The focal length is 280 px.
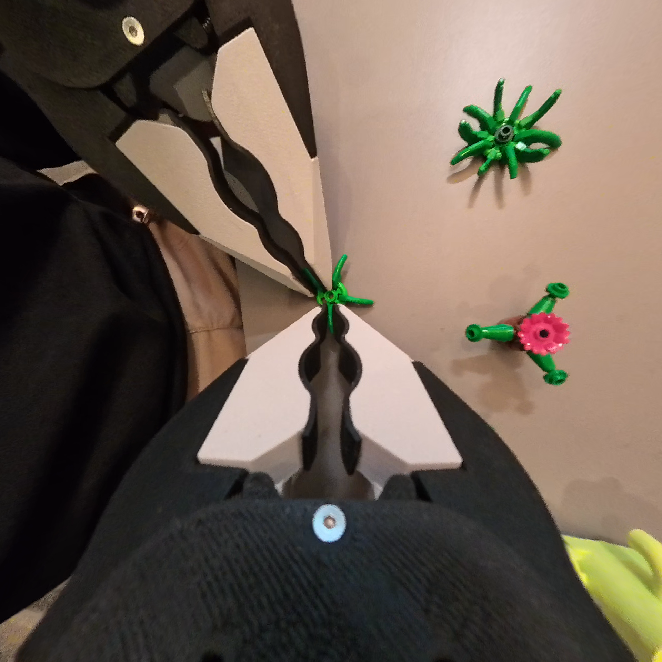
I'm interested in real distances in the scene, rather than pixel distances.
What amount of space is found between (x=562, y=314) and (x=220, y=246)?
162 millimetres

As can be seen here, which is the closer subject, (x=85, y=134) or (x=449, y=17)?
(x=85, y=134)

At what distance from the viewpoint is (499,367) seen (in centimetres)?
13.6

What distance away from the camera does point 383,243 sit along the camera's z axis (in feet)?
0.503

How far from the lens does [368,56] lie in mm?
155

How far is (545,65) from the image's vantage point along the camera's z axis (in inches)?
5.09

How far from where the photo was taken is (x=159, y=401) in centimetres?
19.7

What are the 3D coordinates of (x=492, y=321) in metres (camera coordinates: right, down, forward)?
(0.079, -0.004, 0.137)

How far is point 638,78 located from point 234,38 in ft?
0.542

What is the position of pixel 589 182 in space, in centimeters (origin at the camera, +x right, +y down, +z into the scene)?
(11.6, -6.6, 12.4)

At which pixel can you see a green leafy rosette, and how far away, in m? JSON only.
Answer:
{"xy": [505, 134], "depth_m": 0.126}

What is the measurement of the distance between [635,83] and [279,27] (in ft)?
0.493

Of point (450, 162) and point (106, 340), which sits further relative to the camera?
point (106, 340)

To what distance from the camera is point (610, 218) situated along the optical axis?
0.122 metres

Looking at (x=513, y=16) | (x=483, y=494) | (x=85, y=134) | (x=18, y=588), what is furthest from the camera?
(x=18, y=588)

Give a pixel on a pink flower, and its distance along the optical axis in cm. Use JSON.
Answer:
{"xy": [542, 333], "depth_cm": 10.2}

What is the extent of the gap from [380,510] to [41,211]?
0.252 metres

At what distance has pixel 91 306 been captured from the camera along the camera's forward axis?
0.171 meters

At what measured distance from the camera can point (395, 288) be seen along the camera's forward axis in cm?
15.1
